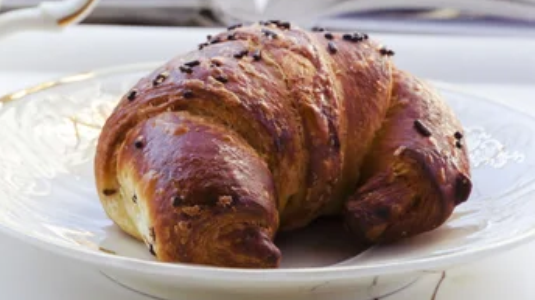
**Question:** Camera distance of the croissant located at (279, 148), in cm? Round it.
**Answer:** 47 cm

